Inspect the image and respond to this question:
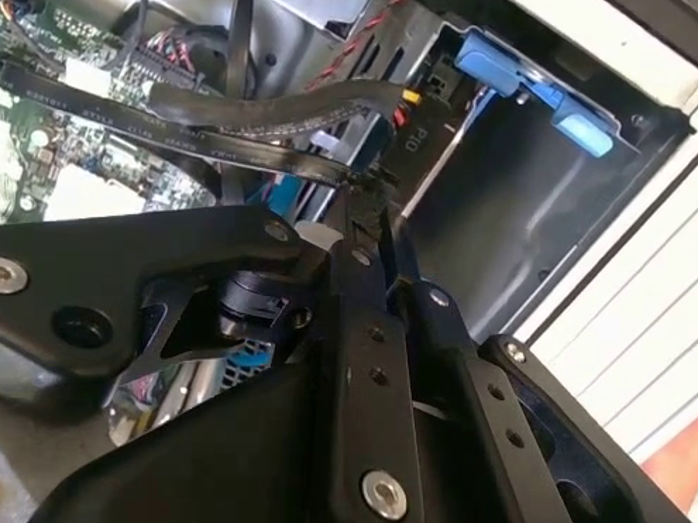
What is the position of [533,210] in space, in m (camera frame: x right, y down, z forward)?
(0.066, -0.018, 0.200)

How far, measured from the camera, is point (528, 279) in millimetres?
184

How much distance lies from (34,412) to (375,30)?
0.573ft

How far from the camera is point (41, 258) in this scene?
0.075m

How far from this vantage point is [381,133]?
15.8 centimetres

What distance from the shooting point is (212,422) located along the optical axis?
0.236 ft

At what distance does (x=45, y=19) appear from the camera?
0.257m

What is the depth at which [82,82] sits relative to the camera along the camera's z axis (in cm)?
27.2

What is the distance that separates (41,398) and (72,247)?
0.076ft

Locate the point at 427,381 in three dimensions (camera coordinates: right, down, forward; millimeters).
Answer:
(15, 22, 103)

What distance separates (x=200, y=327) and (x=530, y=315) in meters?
0.106

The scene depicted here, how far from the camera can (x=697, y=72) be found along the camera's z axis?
12.9cm

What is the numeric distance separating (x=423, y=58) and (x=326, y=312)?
0.256 ft

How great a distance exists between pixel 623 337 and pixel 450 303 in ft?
1.037

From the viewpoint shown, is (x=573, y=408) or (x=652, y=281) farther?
(x=652, y=281)

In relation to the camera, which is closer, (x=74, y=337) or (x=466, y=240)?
(x=74, y=337)

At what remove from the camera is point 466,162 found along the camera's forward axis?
0.854 ft

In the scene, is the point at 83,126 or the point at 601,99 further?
the point at 83,126

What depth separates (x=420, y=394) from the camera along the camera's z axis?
104 millimetres

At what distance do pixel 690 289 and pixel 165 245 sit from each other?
37.7 cm

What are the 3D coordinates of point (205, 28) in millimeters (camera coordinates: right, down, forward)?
(-67, -108, 256)

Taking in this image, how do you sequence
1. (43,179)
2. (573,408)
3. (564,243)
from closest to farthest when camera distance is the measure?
(573,408) → (564,243) → (43,179)

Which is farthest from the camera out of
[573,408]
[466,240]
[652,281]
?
[652,281]
